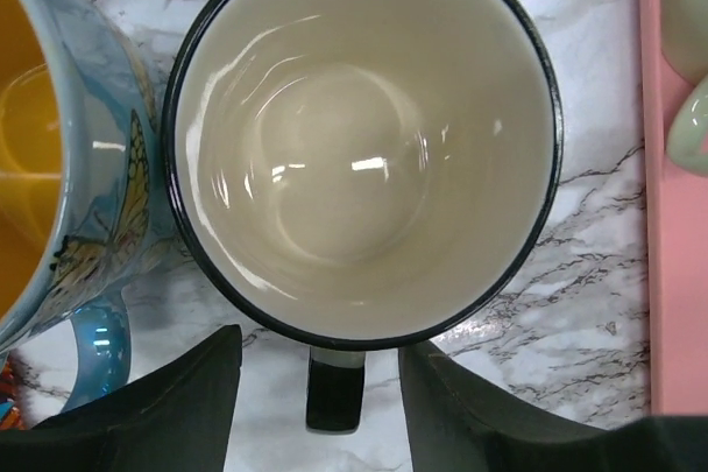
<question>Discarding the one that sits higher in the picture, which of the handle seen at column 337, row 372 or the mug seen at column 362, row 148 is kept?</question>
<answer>The handle</answer>
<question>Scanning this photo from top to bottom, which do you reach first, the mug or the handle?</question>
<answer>The mug</answer>
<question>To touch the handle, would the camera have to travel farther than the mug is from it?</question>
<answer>No</answer>
